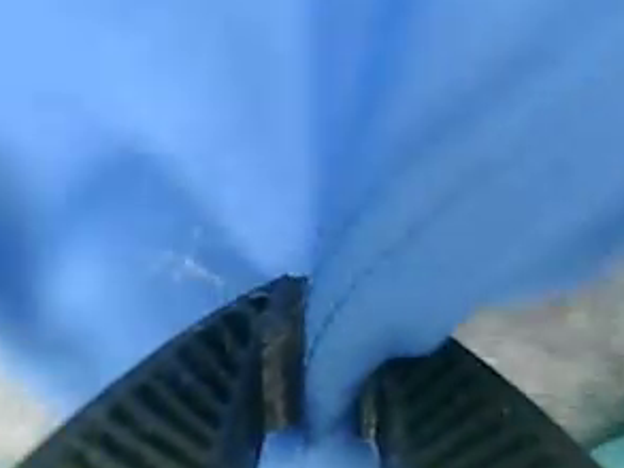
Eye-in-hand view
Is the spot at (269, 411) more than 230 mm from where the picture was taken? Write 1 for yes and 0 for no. 0
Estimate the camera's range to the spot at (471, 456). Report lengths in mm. 100 mm
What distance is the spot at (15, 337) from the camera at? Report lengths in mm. 197 mm
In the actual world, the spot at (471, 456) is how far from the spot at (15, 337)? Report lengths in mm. 122 mm
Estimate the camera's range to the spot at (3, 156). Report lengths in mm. 180 mm
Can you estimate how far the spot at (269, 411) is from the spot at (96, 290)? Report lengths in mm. 75 mm
